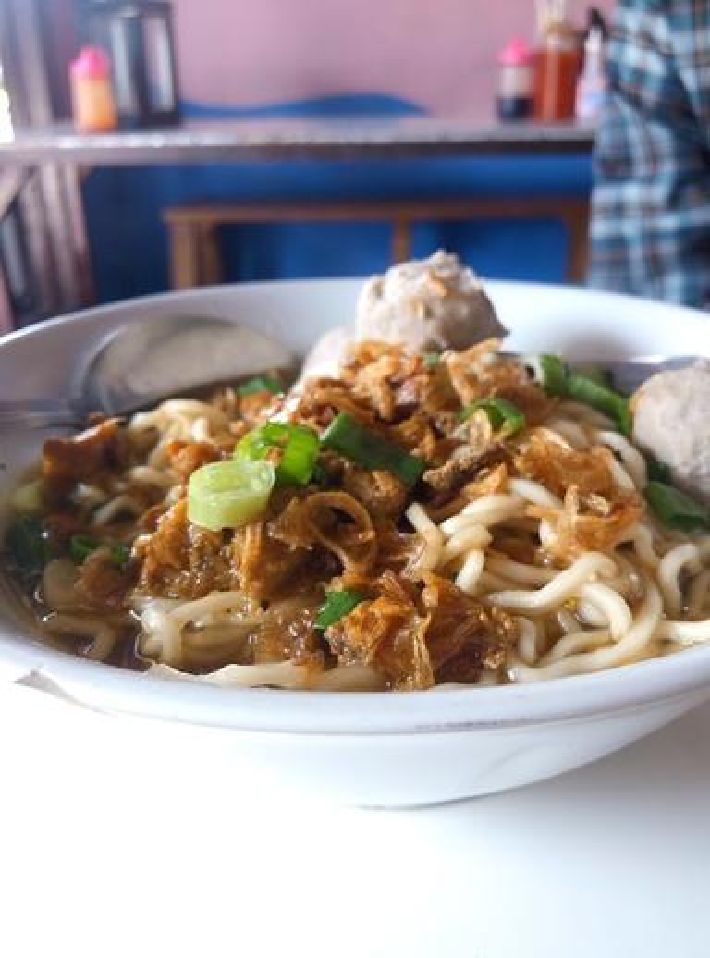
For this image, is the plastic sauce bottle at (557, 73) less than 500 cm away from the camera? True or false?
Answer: true
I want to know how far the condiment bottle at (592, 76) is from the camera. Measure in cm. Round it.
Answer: 255 cm
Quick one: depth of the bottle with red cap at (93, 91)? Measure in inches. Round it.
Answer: 99 in
